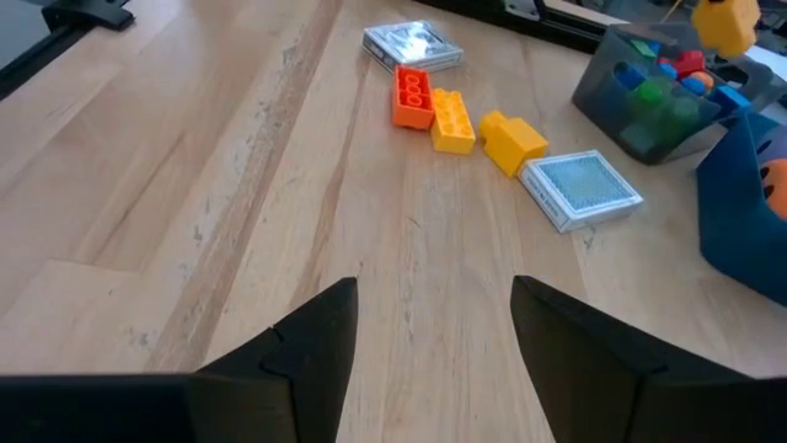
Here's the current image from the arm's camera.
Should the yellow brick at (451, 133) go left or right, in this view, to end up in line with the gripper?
left

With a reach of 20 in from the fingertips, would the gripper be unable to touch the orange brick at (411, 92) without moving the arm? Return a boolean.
False

